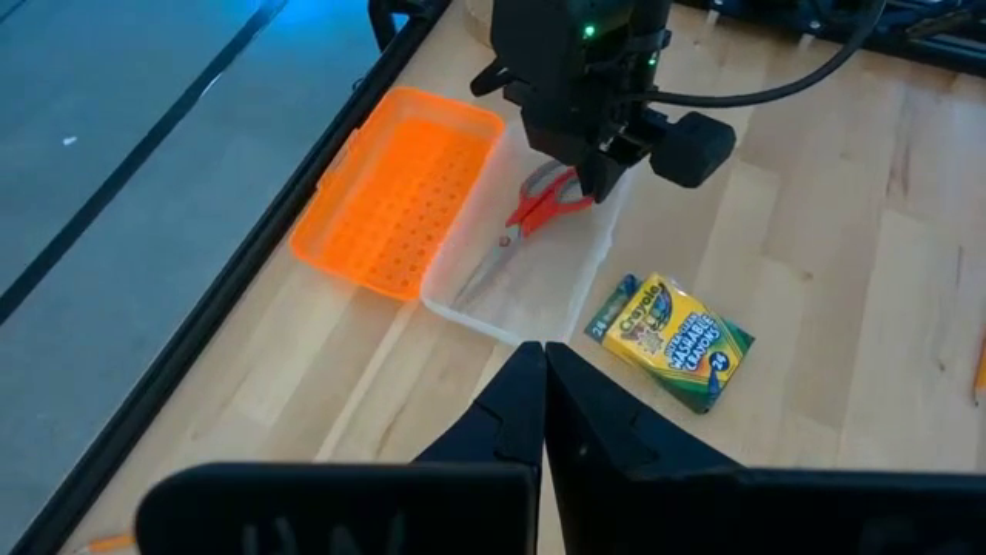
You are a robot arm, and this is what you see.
> Tapping the yellow-green crayon box seen at <652, 324> on its right edge sends it which way, toward the centre or away from the centre of the image?
toward the centre
> Is a left pan the correct fix for the yellow-green crayon box seen at <652, 324> being off-centre?
no
